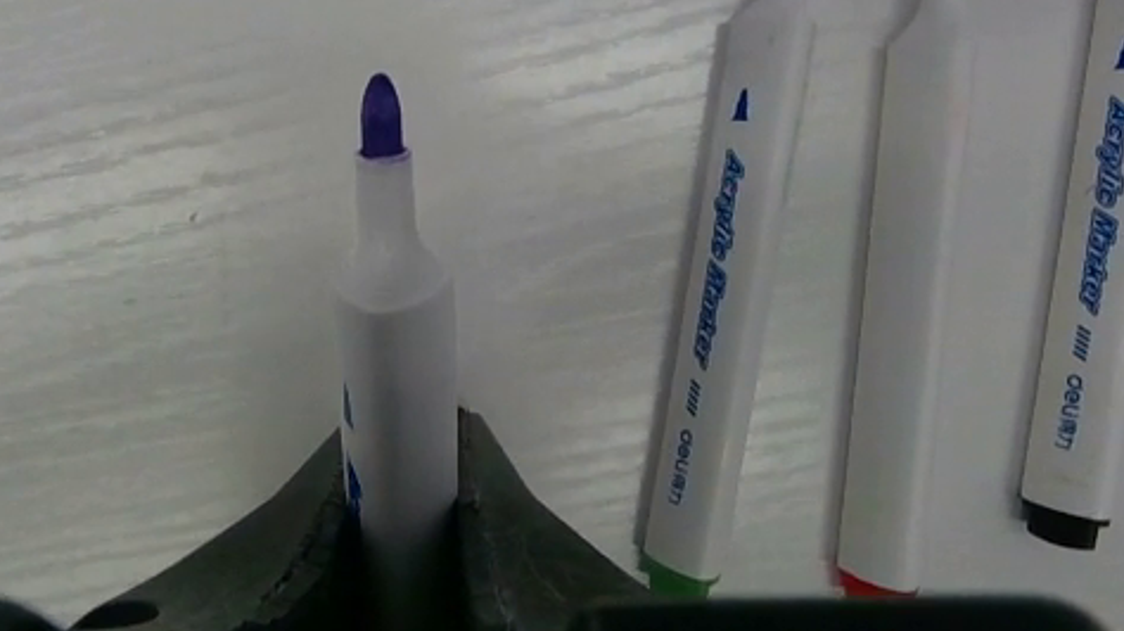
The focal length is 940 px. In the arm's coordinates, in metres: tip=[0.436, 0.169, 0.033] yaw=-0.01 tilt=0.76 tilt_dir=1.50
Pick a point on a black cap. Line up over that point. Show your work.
Black cap: pixel (1065, 530)
Spot straight below the gripper: (412, 438)
Offset right in the image ≈ 0.107 m
Offset up in the image ≈ -0.018 m
Image right, in the arm's axes = (cos(yaw), sin(yaw)) = (cos(-0.01), sin(-0.01)) = (1.000, -0.010)
Image up, in the arm's axes = (-sin(yaw), cos(yaw)) = (0.010, 1.000)
Move = offset right * image right + offset up * image up = 0.107 * (1.000, -0.010) + (-0.018) * (0.010, 1.000) = (0.107, -0.019) m
Target = tip + move = (0.436, 0.169) + (0.107, -0.019) = (0.543, 0.150) m
Distance to move = sqrt(0.107^2 + (-0.019)^2) = 0.109 m
Lined up to begin with (within 0.02 m)? 0.109 >= 0.02, so no
